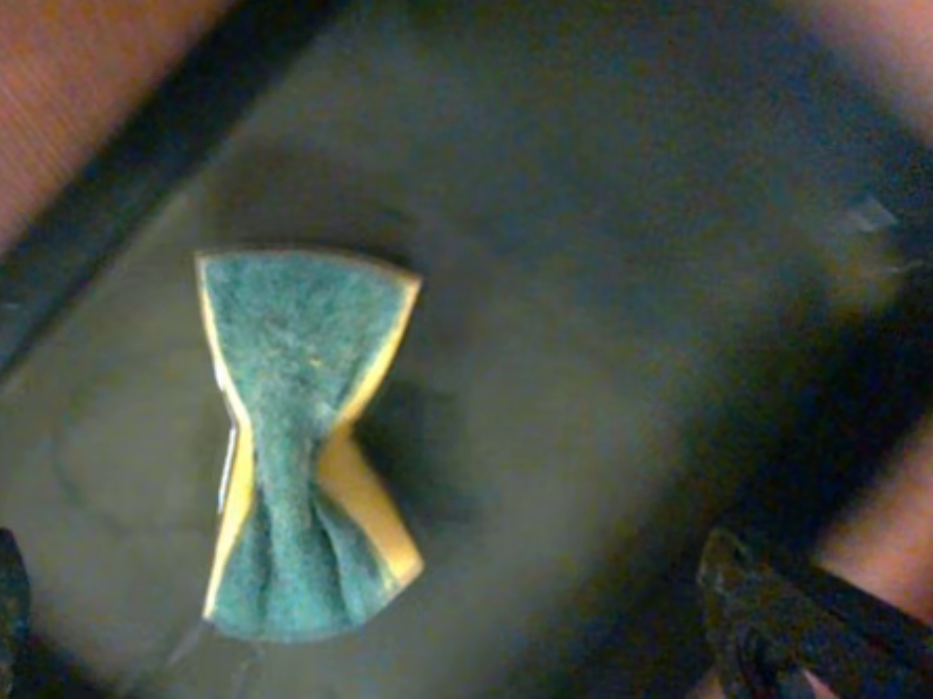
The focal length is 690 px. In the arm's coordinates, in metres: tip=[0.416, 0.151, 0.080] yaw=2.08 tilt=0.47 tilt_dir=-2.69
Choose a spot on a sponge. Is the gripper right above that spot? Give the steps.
Sponge: pixel (303, 448)
Going straight down, the gripper lands at: (354, 467)
Gap right in the picture ≈ -0.012 m
Gap up in the picture ≈ 0.005 m
Picture right, in the arm's axes = (cos(yaw), sin(yaw)) = (cos(2.08), sin(2.08)) = (-0.487, 0.873)
Picture up, in the arm's axes = (-sin(yaw), cos(yaw)) = (-0.873, -0.487)
Move = gap right × picture right + gap up × picture up = -0.012 × (-0.487, 0.873) + 0.005 × (-0.873, -0.487) = (0.001, -0.013) m
New position = tip + move = (0.416, 0.151) + (0.001, -0.013) = (0.417, 0.138) m
Distance to move = √(0.001² + (-0.013)²) = 0.013 m
Lined up (within 0.02 m)? 0.013 < 0.02, so yes
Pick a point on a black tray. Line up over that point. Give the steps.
Black tray: pixel (639, 194)
Going straight down, the gripper lands at: (354, 467)
Gap right in the picture ≈ 0.080 m
Gap up in the picture ≈ 0.072 m
Picture right, in the arm's axes = (cos(yaw), sin(yaw)) = (cos(2.08), sin(2.08)) = (-0.487, 0.873)
Picture up, in the arm's axes = (-sin(yaw), cos(yaw)) = (-0.873, -0.487)
Move = gap right × picture right + gap up × picture up = 0.080 × (-0.487, 0.873) + 0.072 × (-0.873, -0.487) = (-0.102, 0.035) m
New position = tip + move = (0.416, 0.151) + (-0.102, 0.035) = (0.314, 0.186) m
Distance to move = √((-0.102)² + 0.035²) = 0.108 m
Lined up to begin with (within 0.02 m)? 0.108 ≥ 0.02, so no
